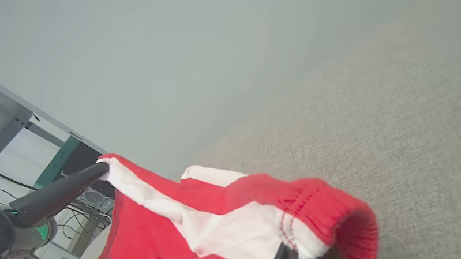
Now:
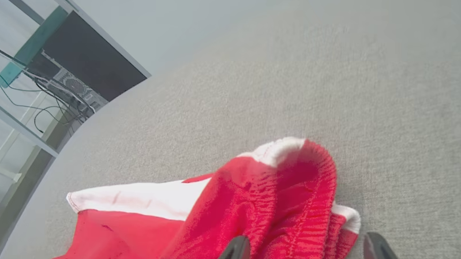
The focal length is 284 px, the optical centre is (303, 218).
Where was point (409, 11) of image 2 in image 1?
[365, 131]
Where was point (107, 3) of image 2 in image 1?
[108, 129]
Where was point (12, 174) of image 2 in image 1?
out of view
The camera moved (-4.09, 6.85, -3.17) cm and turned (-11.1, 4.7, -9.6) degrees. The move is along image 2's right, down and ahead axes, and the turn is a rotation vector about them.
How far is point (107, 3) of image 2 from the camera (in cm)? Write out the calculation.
Match in image 1: (108, 129)
Lens distortion: too large to triangulate
Depth ≈ 69.3 cm
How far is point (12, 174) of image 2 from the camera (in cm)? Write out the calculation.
Match in image 1: out of view, so can't triangulate
Depth ≈ 177.6 cm
